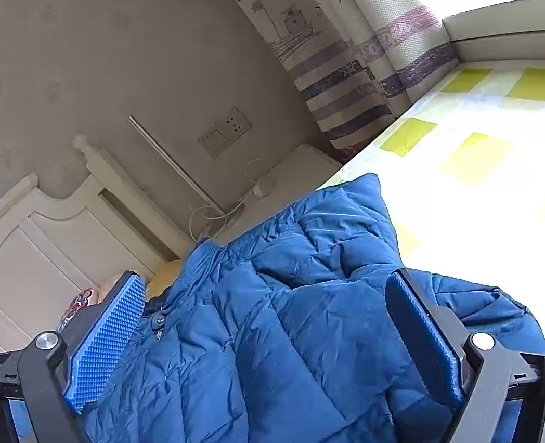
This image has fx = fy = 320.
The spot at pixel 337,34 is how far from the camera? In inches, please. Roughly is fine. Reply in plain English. The camera is separated from the spot at pixel 337,34 by 25 in.
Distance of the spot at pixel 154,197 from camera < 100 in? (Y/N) Y
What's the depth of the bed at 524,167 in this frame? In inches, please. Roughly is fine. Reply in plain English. The distance between the lens and the bed at 524,167 is 7 in.
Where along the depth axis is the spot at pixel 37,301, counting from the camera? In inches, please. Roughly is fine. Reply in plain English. The spot at pixel 37,301 appears at a camera distance of 45 in.
